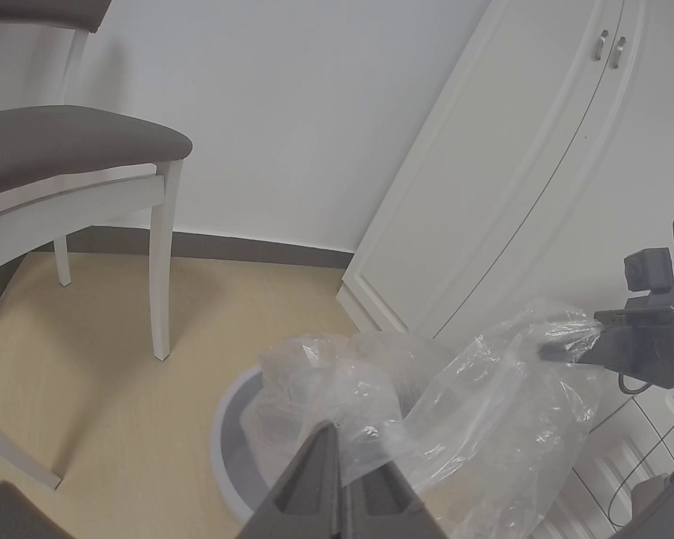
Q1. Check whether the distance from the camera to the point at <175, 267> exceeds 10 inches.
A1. yep

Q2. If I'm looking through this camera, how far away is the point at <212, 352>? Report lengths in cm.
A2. Roughly 51.4 centimeters from the viewpoint.

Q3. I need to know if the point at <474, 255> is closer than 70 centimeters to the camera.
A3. yep

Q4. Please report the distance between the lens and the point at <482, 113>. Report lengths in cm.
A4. The depth is 51.4 centimeters.

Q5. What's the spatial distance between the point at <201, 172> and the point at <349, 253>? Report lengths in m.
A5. About 0.702 meters apart.

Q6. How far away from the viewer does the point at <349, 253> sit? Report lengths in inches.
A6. Looks like 44.7 inches.

